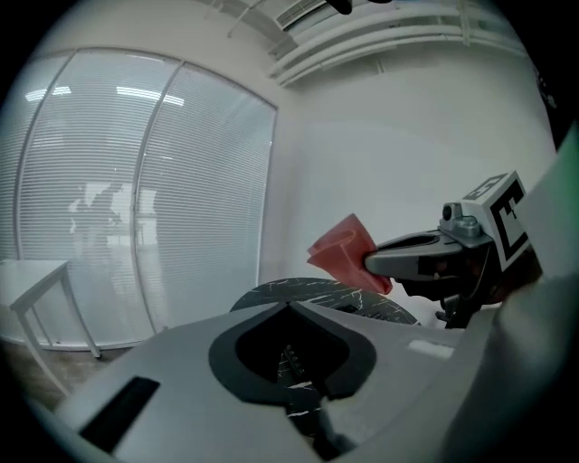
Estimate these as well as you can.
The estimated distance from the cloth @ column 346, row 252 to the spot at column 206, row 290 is 126.2 cm.
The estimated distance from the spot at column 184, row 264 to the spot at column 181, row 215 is 37.4 cm.
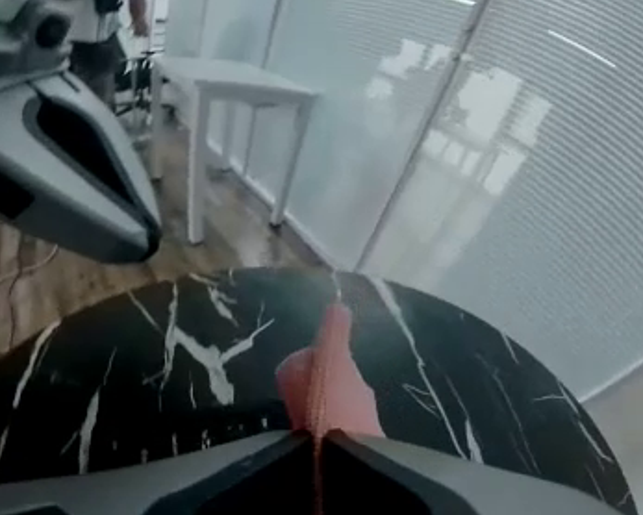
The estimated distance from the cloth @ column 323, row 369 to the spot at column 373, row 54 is 127.7 cm.
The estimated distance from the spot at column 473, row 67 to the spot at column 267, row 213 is 127.6 cm.
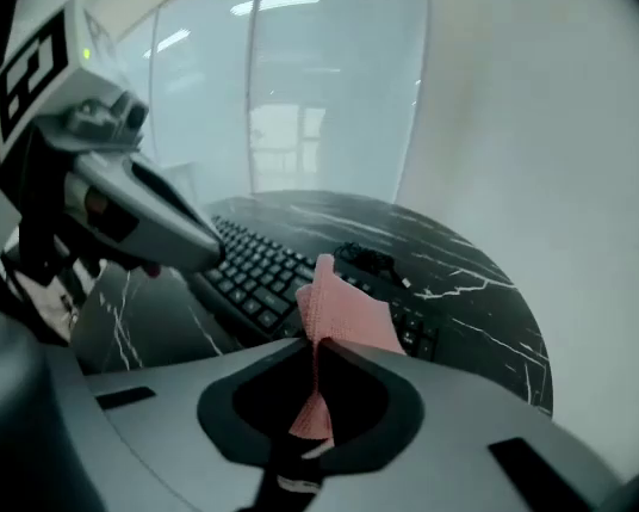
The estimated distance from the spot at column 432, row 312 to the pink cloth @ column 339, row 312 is 14.7 cm.
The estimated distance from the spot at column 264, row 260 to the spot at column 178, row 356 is 15.1 cm.
